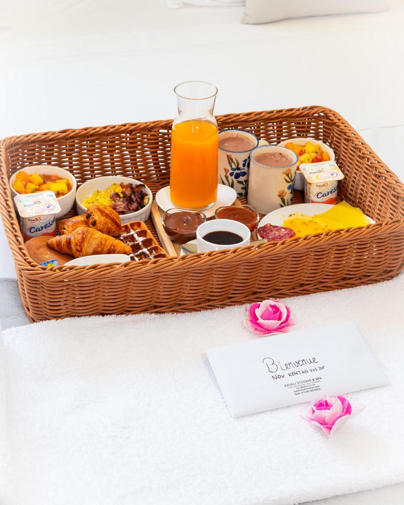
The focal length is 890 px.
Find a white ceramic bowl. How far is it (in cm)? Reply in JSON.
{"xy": [105, 185], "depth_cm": 143.0}
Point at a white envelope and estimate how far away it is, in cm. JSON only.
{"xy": [294, 368], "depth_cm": 115.0}
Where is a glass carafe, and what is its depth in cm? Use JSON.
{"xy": [194, 147], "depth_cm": 135.3}
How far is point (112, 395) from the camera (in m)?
1.13
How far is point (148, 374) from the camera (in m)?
1.15
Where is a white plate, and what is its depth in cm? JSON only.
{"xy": [293, 208], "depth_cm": 139.4}
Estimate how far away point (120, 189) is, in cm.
141.4
